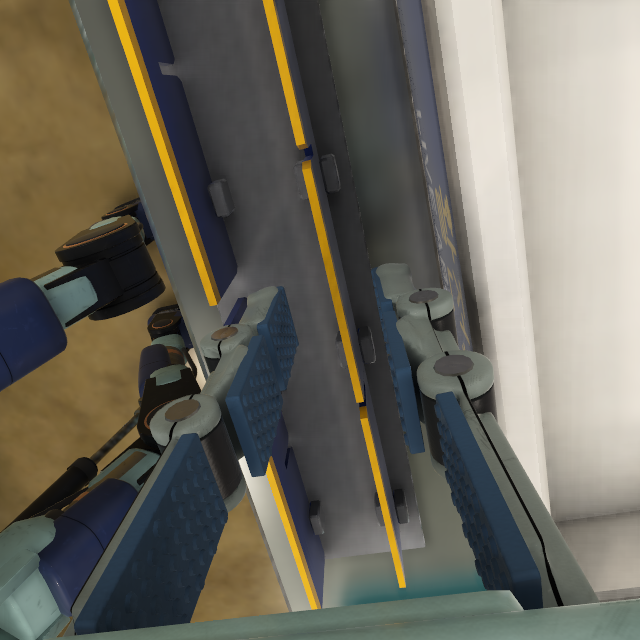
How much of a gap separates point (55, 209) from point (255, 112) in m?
1.024

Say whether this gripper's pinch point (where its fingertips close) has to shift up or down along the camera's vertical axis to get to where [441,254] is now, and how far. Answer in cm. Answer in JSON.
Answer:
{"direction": "up", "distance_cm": 2.9}

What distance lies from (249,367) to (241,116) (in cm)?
12.4

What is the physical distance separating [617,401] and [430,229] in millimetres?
119

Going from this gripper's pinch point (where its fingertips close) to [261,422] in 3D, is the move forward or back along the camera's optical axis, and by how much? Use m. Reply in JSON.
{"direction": "back", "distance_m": 0.039}

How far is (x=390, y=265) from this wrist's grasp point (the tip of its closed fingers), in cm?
3.1

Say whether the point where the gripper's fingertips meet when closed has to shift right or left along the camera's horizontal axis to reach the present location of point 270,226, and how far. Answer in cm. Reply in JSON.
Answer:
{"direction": "left", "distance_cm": 2.6}

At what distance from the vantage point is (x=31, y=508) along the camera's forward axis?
62.5 cm

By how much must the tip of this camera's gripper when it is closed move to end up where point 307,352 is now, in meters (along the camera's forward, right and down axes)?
(0.083, -0.010, 0.012)

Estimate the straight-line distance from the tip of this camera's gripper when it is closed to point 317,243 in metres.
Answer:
0.072

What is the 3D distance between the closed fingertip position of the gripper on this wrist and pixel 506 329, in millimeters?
55

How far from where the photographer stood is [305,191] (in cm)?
20.9

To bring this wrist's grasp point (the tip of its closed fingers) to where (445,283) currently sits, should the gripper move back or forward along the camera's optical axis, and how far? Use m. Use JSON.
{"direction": "forward", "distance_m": 0.038}

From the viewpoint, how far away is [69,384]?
1252mm

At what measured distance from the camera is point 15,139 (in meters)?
1.024

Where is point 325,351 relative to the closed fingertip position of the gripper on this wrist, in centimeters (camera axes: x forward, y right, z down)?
(8.3, -0.1, 1.1)

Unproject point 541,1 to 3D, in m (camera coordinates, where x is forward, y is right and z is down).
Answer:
(0.179, 0.076, -0.110)

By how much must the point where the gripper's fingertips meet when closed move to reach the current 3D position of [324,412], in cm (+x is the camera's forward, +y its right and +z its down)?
(9.7, -0.2, 4.4)

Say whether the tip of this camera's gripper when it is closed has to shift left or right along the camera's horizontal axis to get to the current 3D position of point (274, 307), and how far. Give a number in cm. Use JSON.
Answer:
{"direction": "left", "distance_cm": 1.9}

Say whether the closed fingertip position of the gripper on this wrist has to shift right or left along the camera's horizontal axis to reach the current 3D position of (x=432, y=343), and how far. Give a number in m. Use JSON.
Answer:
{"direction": "right", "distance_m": 0.023}
